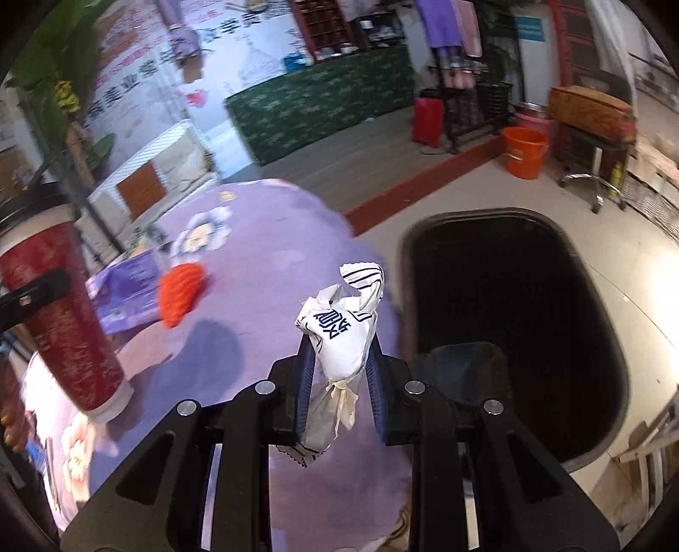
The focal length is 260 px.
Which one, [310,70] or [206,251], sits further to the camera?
[310,70]

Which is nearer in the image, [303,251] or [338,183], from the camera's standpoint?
[303,251]

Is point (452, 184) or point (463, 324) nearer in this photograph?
point (463, 324)

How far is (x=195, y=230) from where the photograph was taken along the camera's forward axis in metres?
0.41

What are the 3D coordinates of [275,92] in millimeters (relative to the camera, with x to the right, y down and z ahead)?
(-565, -1561, 1790)

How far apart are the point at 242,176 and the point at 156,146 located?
92.0 centimetres

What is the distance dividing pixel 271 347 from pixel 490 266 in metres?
0.30

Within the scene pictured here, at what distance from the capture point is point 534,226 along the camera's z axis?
10.14 inches

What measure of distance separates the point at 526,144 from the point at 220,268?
1.57m

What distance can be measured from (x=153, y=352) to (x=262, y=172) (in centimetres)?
209.4

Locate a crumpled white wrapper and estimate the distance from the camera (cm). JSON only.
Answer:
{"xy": [343, 335], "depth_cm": 9.8}

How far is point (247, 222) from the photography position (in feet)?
1.19

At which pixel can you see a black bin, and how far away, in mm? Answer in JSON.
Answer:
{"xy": [521, 323], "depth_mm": 327}

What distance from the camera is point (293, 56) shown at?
6.068ft

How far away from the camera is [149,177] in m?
1.42

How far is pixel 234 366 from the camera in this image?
185 millimetres

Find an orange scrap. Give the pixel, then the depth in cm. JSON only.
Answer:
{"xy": [180, 295], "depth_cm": 25.1}

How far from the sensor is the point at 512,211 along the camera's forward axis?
0.27 metres

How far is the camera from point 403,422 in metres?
0.07

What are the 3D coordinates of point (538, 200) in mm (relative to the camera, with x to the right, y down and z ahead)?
(1051, -399, 1063)

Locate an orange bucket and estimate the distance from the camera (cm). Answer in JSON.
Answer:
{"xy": [524, 150], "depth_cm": 108.5}
